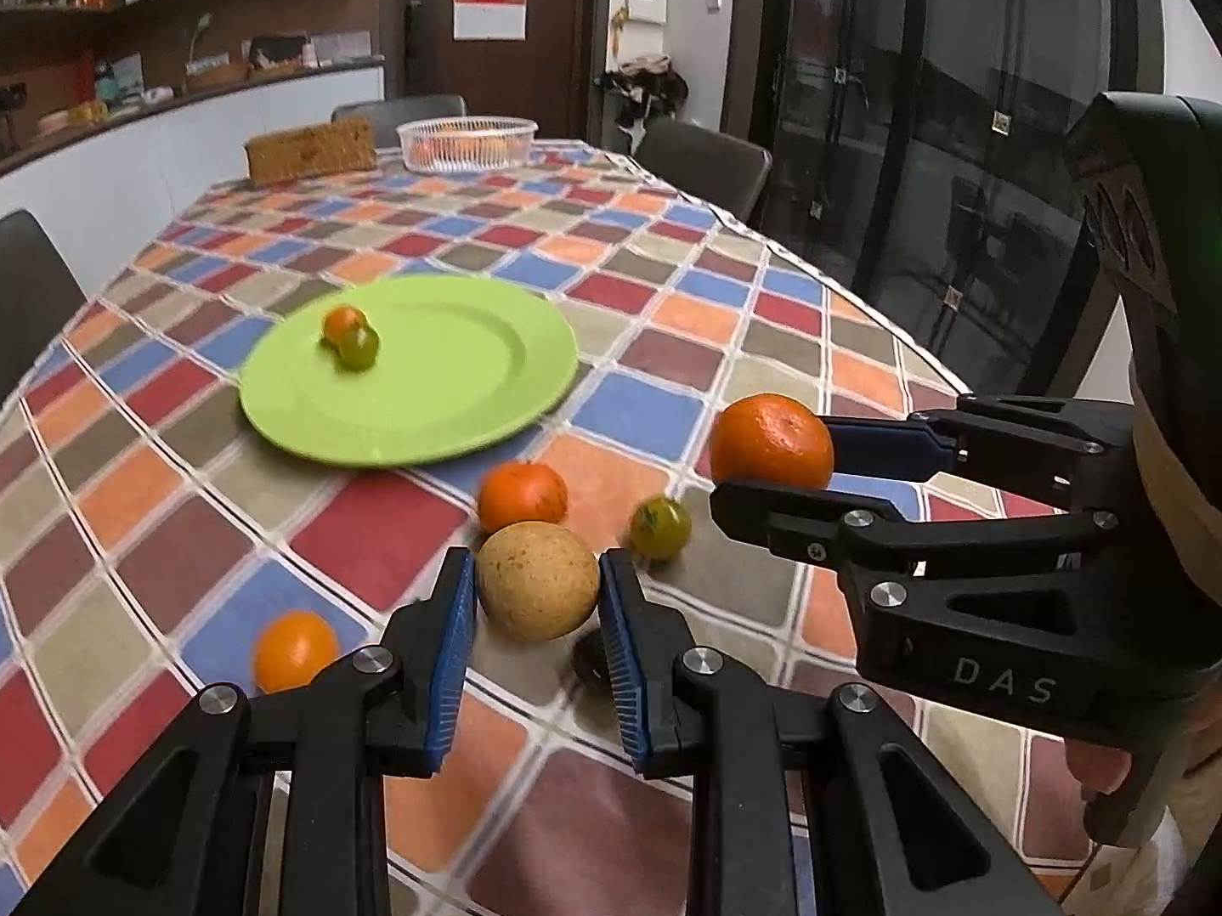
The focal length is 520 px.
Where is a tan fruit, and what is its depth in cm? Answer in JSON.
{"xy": [534, 572], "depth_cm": 10.6}
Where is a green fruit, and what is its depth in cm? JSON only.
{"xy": [662, 526], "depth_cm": 21.6}
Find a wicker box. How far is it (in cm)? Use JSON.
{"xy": [341, 146], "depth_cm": 82.1}
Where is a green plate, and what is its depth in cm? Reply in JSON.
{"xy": [478, 357], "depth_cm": 34.2}
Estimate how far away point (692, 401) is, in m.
0.321
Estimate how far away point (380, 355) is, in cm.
34.3
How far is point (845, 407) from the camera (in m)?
0.326
